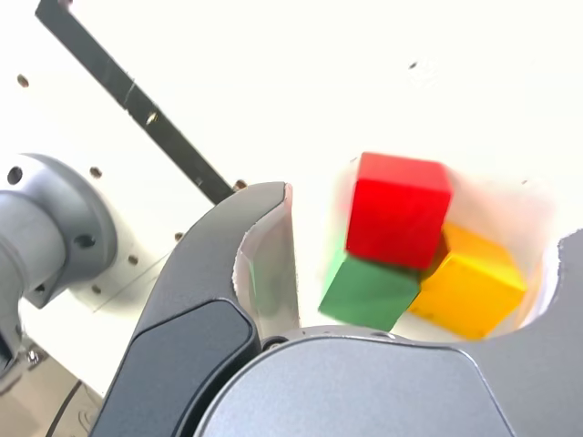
Query: Can you measure the yellow block at (x=469, y=282) to the green block at (x=369, y=291) in mm? Answer in JSON.
Result: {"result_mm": 47}
Query: Can you measure the red block at (x=398, y=208) to the point at (x=444, y=95) in mm? Answer in JSON.
Result: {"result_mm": 60}
Query: Can you measure the point at (x=184, y=114) to the point at (x=489, y=209) in mm? Answer in JSON.
Result: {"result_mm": 174}
